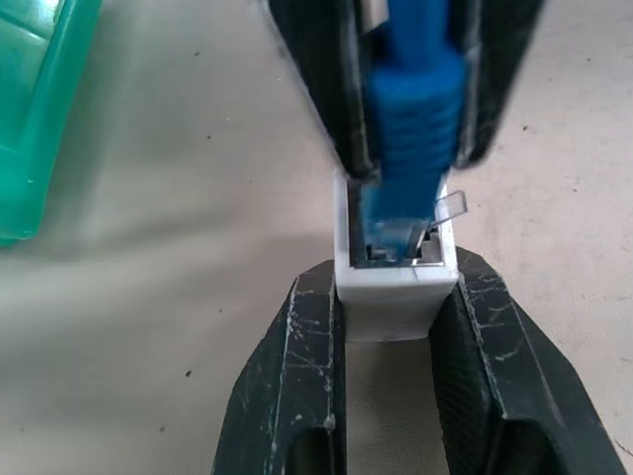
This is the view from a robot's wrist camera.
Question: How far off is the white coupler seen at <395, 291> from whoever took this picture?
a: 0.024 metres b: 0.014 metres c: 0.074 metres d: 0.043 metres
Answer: c

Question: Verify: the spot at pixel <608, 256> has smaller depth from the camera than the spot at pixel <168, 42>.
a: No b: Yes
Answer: b

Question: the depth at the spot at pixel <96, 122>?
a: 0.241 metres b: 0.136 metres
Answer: b

